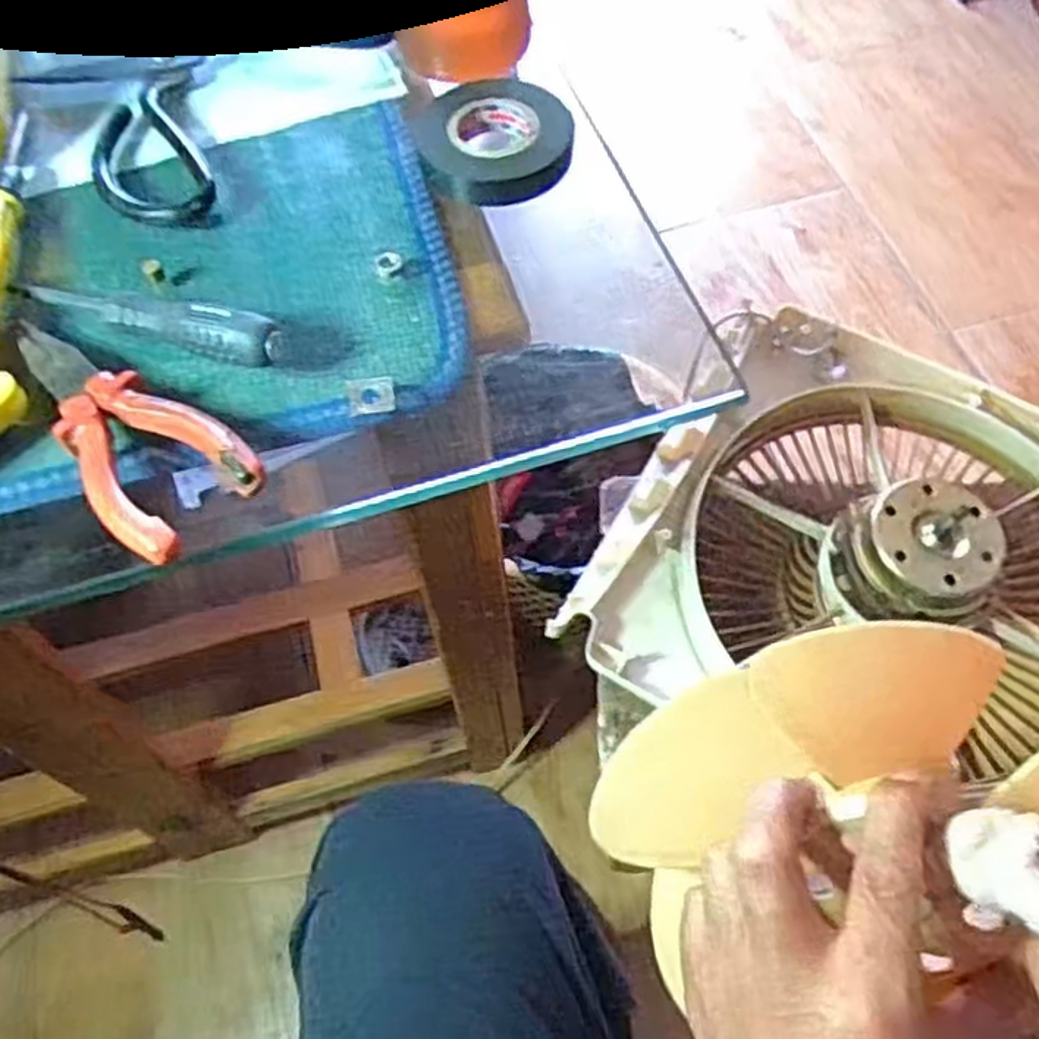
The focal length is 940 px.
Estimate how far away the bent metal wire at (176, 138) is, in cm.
44.4
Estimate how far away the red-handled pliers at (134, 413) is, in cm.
35.0
